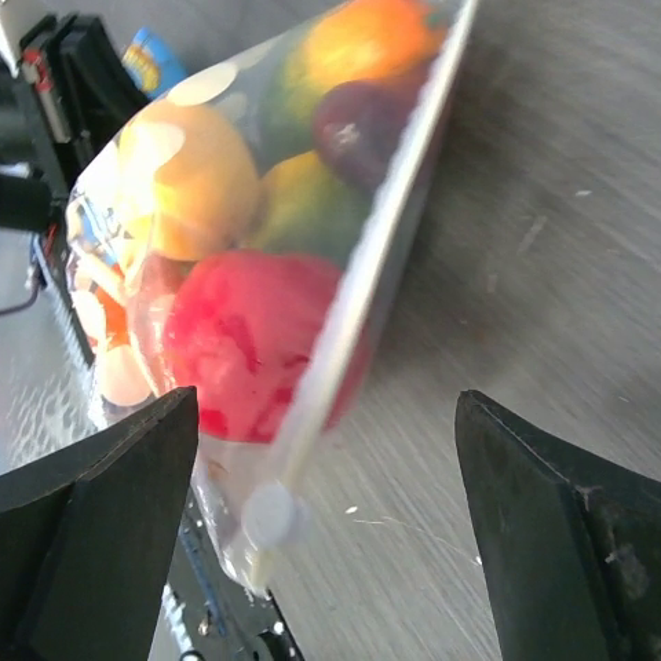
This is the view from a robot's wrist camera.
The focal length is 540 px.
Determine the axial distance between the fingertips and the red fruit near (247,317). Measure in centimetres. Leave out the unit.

3.7

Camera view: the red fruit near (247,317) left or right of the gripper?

left

